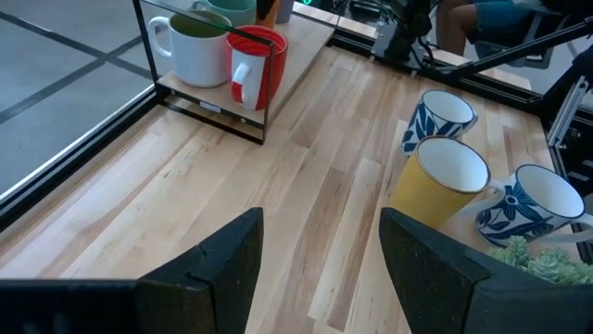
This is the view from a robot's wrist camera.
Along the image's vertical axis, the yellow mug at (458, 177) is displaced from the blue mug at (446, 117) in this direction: down.
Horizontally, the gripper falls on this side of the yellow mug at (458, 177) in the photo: left
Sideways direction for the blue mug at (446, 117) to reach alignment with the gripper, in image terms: left.
